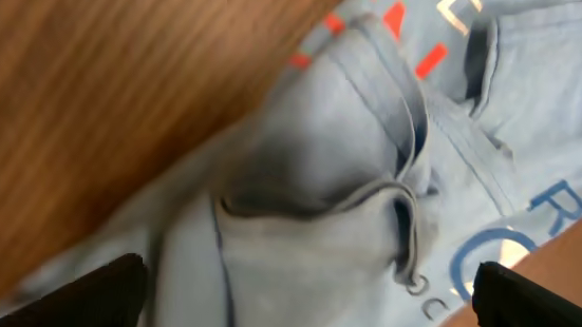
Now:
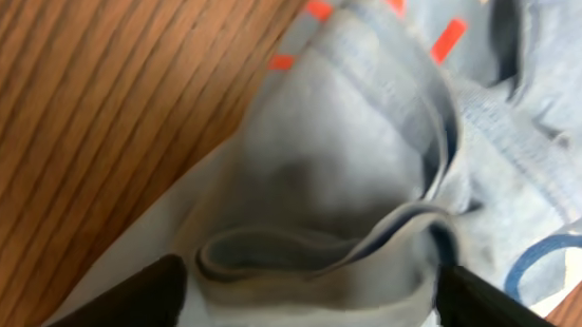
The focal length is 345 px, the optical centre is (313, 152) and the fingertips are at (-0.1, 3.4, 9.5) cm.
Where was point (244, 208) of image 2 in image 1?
[255, 171]
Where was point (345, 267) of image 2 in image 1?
[329, 217]
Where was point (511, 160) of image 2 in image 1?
[465, 161]
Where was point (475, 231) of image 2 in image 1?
[430, 211]
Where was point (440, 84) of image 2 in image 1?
[418, 95]
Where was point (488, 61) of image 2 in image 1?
[460, 82]
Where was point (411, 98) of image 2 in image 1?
[395, 103]
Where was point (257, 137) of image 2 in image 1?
[276, 117]
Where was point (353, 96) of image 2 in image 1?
[351, 96]
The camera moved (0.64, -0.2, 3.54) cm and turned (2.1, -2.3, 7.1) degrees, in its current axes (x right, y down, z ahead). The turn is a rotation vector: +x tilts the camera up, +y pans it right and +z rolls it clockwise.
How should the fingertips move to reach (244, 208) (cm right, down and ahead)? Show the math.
Match in image 1: (255, 171)
Lens distortion: small
Without the rotation = (255, 171) rotated by (-2.1, 2.3, -7.1) degrees = (273, 190)
Parallax in x = 273 − 244 = 29 px
Pixels from centre = 273 − 313 = -40 px
Depth = (focal length × move right − pixels from centre × move ahead) ÷ parallax = (345 × 0.64 − (-40) × 3.54) ÷ 29 = (220.8 − (-141.6)) ÷ 29 = 362.4 ÷ 29 = 12.5 cm
Right of the camera = (x − centre x) × depth ÷ focal length = (244 − 313) × 12.5 ÷ 345 = -2.5 cm
Down from the camera = (y − centre y) × depth ÷ focal length = (208 − 152) × 12.5 ÷ 345 = 2.0 cm
Offset = (right, down, depth) − fingertips = (-2.5, 2.0, 12.5) − (-0.1, 3.4, 9.5) = (-2.4, -1.4, 3.0) cm
Between the fingers? no
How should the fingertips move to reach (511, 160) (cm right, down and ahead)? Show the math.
Match in image 1: (465, 161)
Lens distortion: small
Without the rotation = (465, 161) rotated by (-2.1, 2.3, -7.1) degrees = (483, 154)
Parallax in x = 483 − 511 = -28 px
Pixels from centre = 483 − 313 = 170 px
Depth = (focal length × move right − pixels from centre × move ahead) ÷ parallax = (345 × 0.64 − 170 × 3.54) ÷ (-28) = (220.8 − 601.8) ÷ (-28) = -381 ÷ (-28) = 13.6 cm
Right of the camera = (x − centre x) × depth ÷ focal length = (511 − 313) × 13.6 ÷ 345 = 7.8 cm
Down from the camera = (y − centre y) × depth ÷ focal length = (160 − 152) × 13.6 ÷ 345 = 0.3 cm
Offset = (right, down, depth) − fingertips = (7.8, 0.3, 13.6) − (-0.1, 3.4, 9.5) = (7.9, -3.1, 4.1) cm
Between the fingers? no
